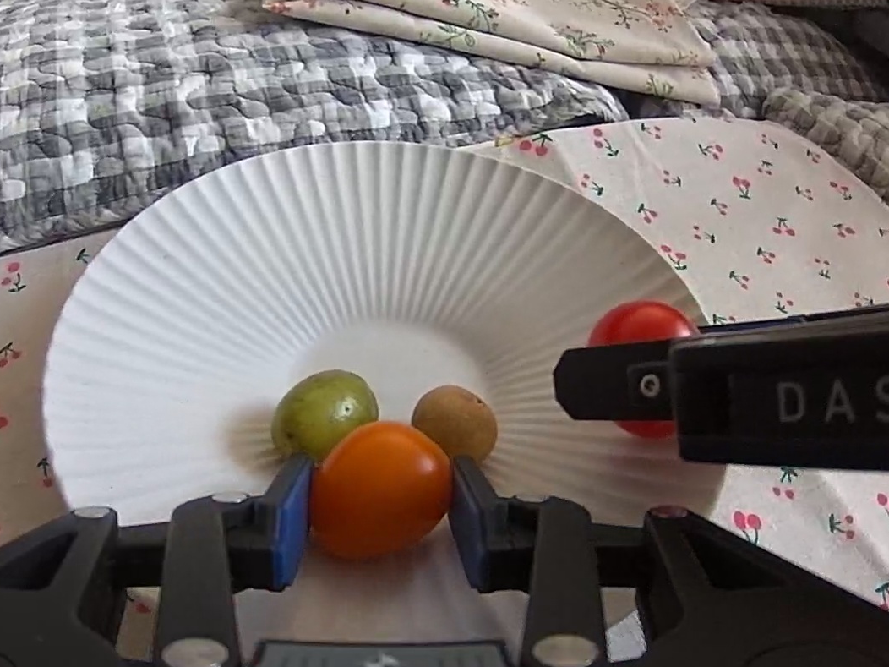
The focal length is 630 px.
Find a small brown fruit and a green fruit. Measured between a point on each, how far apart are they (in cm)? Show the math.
Small brown fruit: at (455, 422), depth ≈ 18.1 cm
Green fruit: at (320, 410), depth ≈ 17.6 cm
Difference in the image plane ≈ 3.9 cm
Depth difference = 18.1 − 17.6 = 0.5 cm
Total distance = √(difference in the image plane² + depth difference²) = √(3.9² + 0.5²) = 3.9 cm
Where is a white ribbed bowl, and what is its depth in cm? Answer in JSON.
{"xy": [373, 227], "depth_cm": 24.8}
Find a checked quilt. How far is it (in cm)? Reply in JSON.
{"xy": [50, 109], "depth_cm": 26.9}
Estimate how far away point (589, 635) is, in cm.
6.3
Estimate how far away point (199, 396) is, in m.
0.19
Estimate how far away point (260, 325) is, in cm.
22.0
